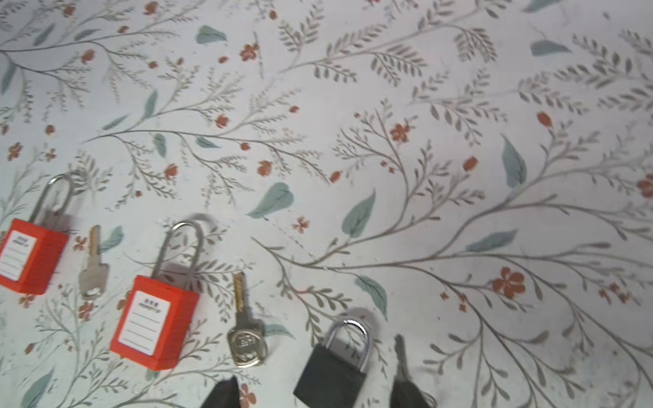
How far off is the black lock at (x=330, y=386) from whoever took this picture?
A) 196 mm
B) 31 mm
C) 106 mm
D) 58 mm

A) 196 mm

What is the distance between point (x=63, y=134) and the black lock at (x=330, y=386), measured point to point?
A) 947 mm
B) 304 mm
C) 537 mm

B) 304 mm

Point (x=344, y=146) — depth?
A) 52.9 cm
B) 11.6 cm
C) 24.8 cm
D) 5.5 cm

C) 24.8 cm

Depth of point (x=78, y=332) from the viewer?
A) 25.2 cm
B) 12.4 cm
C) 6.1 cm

A) 25.2 cm

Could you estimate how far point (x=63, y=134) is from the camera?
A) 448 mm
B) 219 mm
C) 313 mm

C) 313 mm

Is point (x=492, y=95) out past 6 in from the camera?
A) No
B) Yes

B) Yes

